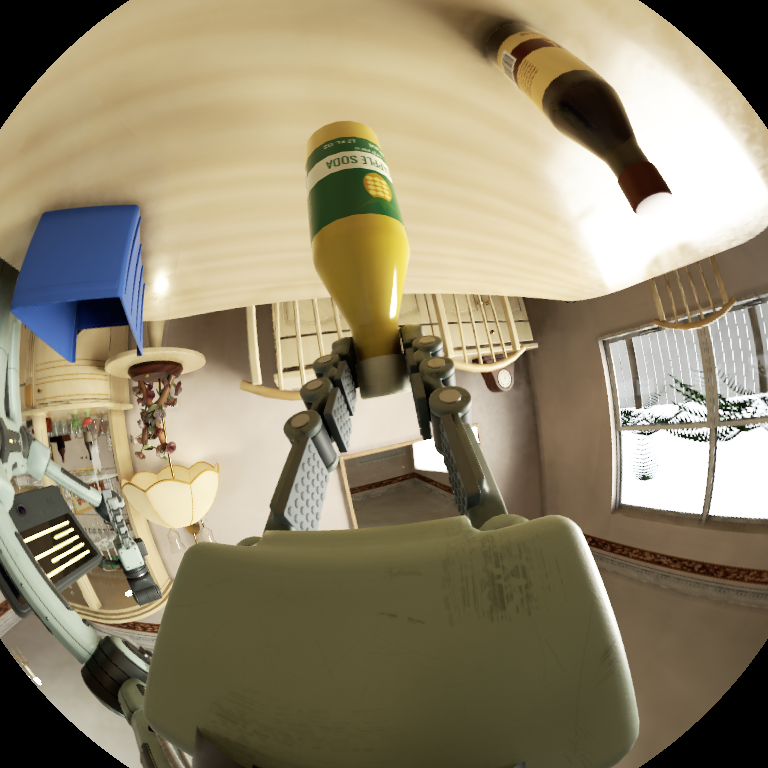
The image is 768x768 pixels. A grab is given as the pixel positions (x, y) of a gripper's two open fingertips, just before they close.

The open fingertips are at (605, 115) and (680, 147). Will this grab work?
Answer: No

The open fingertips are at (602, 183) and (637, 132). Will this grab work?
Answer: Yes

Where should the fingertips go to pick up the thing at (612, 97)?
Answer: [[592, 174], [656, 137]]

